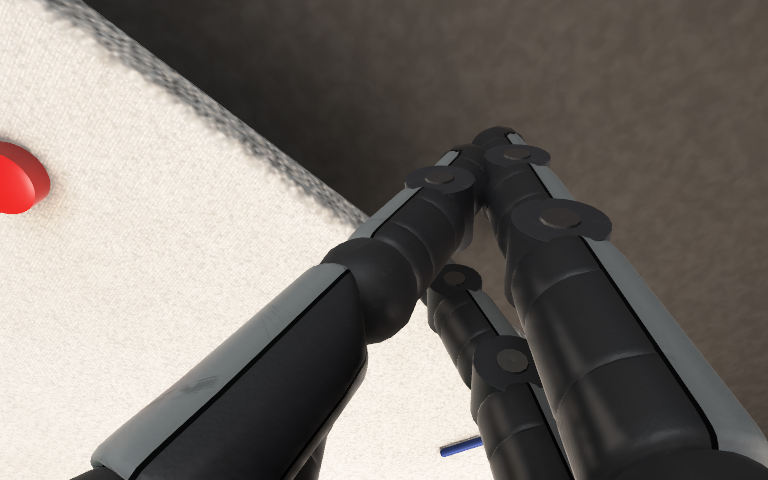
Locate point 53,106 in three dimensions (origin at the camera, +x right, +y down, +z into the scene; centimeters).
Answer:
(-23.8, -9.6, 31.5)

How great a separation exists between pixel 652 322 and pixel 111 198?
0.394 meters

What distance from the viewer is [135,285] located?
400mm

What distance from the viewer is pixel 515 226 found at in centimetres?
7.9

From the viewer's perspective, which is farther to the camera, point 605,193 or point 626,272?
point 605,193

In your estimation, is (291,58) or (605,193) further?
(605,193)

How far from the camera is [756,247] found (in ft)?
4.292

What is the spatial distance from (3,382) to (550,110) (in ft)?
3.732

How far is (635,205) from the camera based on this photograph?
1233mm

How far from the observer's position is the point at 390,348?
44.3cm

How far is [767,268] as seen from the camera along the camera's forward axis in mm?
1349

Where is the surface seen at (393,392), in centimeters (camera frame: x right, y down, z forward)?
(1.0, 16.7, 47.8)

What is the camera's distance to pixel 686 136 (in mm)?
1128

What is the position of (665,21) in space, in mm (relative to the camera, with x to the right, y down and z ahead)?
(635, -493, 987)

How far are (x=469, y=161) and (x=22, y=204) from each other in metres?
0.368

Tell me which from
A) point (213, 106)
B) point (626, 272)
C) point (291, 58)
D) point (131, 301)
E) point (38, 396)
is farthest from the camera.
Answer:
point (291, 58)

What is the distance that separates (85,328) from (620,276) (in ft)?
1.626

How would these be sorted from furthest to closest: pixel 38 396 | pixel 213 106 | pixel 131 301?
pixel 38 396, pixel 131 301, pixel 213 106

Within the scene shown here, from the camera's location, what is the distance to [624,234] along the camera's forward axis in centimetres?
128.4

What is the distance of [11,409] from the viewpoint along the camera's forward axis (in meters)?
0.493

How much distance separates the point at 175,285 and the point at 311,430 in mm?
390

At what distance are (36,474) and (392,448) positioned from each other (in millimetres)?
459

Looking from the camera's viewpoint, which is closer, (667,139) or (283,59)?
(283,59)
